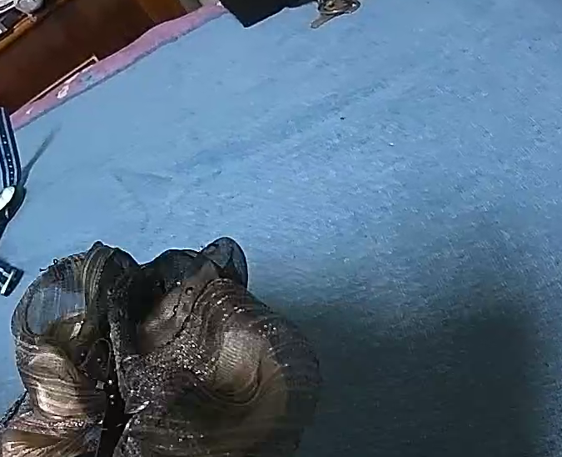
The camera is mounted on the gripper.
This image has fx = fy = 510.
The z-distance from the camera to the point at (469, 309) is 19.3 cm.
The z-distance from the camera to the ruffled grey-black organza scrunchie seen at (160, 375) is 9.0 cm.
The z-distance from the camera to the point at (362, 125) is 29.6 cm.
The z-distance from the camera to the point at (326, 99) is 32.8 cm.
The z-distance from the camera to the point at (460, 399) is 17.1 cm.
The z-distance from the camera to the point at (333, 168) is 28.0 cm.
